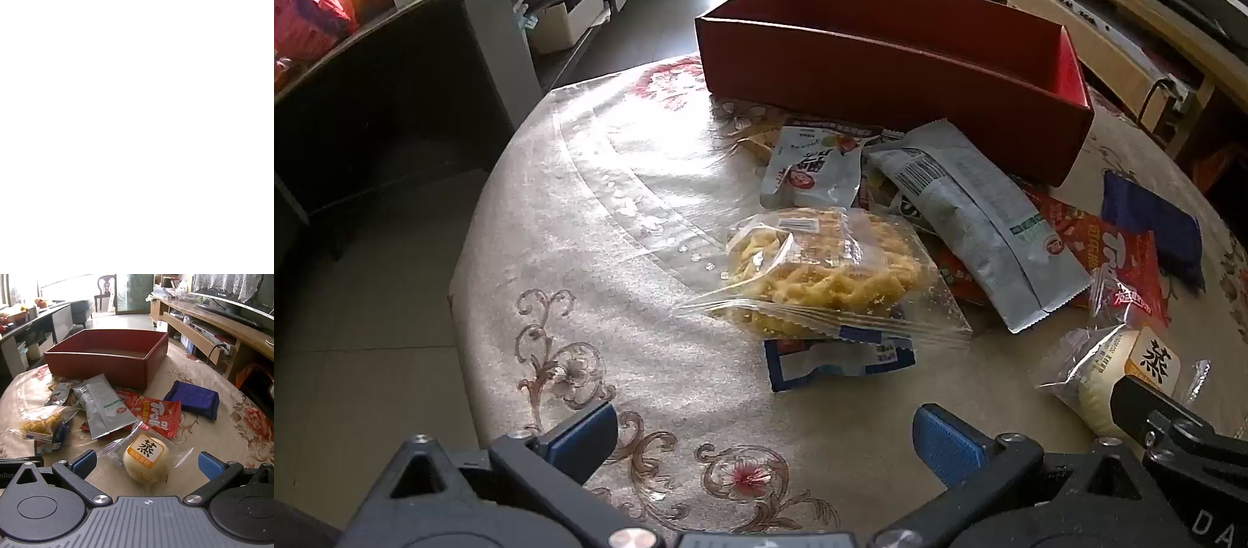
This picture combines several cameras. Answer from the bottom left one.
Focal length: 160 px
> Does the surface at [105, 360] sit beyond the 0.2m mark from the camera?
Yes.
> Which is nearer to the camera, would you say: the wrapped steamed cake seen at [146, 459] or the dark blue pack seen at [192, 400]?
wrapped steamed cake
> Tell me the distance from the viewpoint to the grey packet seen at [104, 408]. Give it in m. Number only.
0.243
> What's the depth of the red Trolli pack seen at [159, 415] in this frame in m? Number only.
0.253
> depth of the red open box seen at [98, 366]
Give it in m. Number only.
0.306
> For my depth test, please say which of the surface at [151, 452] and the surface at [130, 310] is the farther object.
surface at [130, 310]
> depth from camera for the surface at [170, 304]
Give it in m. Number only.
0.700
